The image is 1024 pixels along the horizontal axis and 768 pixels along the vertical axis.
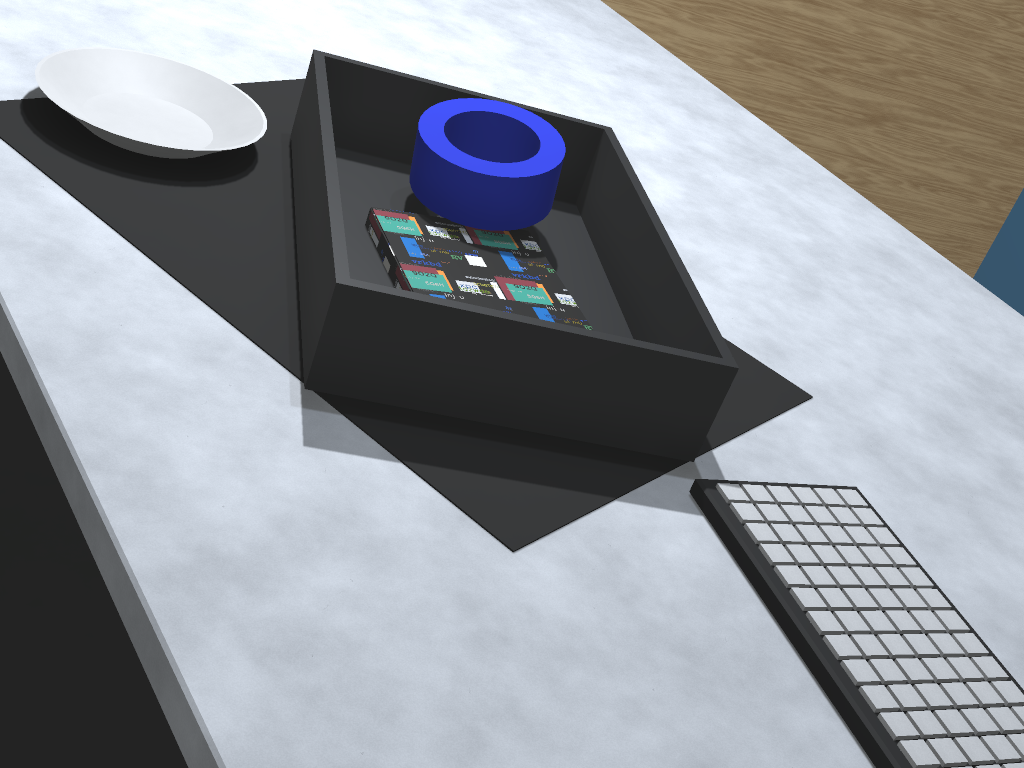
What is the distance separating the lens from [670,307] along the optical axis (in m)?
0.969

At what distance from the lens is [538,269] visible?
1.033 meters

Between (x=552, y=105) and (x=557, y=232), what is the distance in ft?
1.062

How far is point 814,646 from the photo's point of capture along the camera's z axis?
0.758 m

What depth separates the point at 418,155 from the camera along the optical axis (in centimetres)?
105.7

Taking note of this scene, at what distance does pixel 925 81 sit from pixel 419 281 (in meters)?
3.171

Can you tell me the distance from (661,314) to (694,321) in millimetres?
58

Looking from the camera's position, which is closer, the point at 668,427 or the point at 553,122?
the point at 668,427

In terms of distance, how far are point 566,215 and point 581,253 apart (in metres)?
0.069

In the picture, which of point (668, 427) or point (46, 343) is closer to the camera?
point (46, 343)

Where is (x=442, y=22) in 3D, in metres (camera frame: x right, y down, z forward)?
(-0.077, -0.402, 1.540)

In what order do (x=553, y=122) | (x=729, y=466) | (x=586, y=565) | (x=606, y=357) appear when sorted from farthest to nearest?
1. (x=553, y=122)
2. (x=729, y=466)
3. (x=606, y=357)
4. (x=586, y=565)

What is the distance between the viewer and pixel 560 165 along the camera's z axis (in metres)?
1.061

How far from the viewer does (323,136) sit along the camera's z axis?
96.5 cm

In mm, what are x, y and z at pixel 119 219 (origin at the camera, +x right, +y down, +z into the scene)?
(-263, -110, 929)

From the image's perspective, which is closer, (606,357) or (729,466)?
(606,357)

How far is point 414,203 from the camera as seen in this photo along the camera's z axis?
1.099 metres

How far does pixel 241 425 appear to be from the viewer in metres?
0.780

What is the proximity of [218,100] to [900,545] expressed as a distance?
62.9cm

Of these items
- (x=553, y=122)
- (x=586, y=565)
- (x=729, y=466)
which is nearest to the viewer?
(x=586, y=565)

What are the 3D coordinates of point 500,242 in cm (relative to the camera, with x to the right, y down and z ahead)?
(-0.9, -10.7, 105.1)

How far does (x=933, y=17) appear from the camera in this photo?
368.8cm

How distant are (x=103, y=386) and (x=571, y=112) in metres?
0.769
